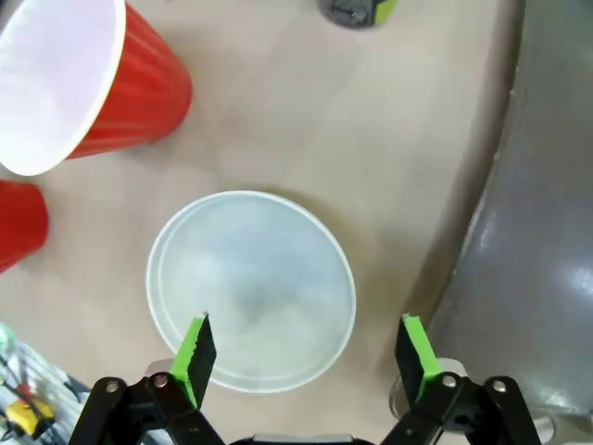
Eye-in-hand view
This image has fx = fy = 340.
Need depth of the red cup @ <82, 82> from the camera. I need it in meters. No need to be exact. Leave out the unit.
0.10

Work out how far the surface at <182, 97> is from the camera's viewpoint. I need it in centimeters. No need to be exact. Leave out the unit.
18

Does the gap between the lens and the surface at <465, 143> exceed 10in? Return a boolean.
False

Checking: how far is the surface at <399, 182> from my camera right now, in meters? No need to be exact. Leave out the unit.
0.19

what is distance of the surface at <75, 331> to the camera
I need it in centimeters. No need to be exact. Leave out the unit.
25

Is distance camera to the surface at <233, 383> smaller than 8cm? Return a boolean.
False

